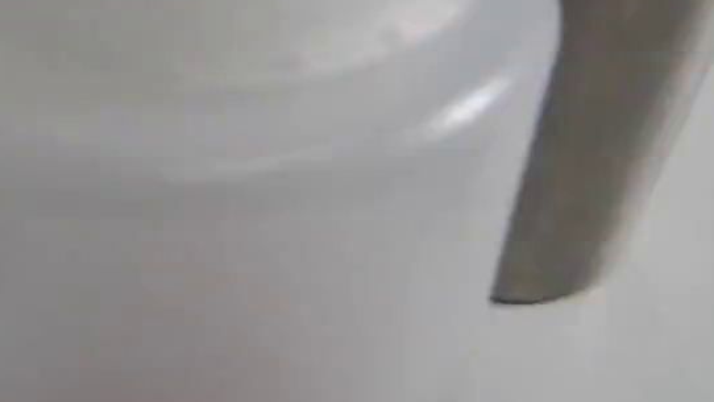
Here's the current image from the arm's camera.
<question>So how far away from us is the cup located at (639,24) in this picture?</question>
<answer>0.221 m.</answer>
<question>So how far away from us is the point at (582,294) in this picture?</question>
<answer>0.279 m.</answer>
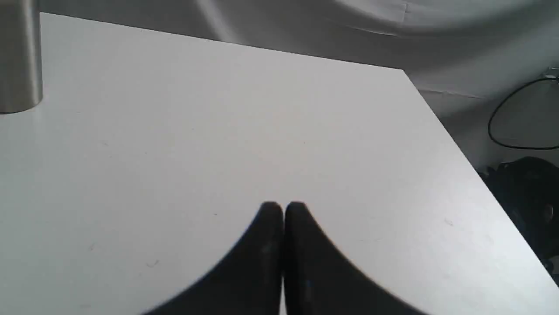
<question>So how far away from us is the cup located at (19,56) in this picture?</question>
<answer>0.381 m.</answer>
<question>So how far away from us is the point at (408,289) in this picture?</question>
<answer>0.325 m.</answer>
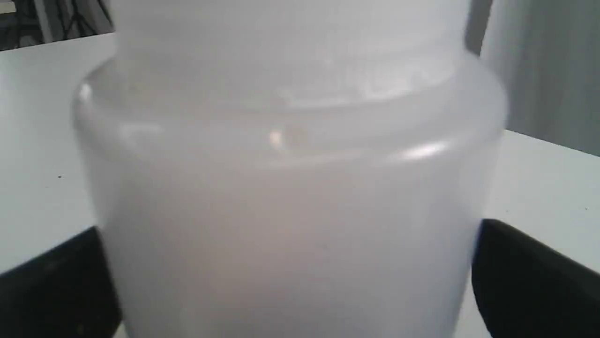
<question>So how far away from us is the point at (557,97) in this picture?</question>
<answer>0.968 m.</answer>
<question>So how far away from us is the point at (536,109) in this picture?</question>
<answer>1.011 m.</answer>
